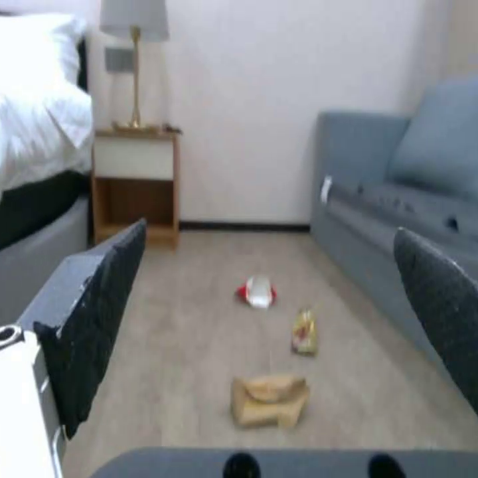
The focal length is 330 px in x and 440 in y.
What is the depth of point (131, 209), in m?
1.848
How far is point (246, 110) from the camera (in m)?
1.906
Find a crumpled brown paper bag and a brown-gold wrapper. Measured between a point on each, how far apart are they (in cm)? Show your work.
Crumpled brown paper bag: pixel (268, 400), depth: about 73.8 cm
Brown-gold wrapper: pixel (303, 332), depth: about 103.9 cm
Offset across the image: about 14.4 cm
Depth offset = 103.9 - 73.8 = 30.1 cm
Straight-line distance = sqrt(offset across the image^2 + depth offset^2) = sqrt(14.4^2 + 30.1^2) = 33.4 cm
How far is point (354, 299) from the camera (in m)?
1.298
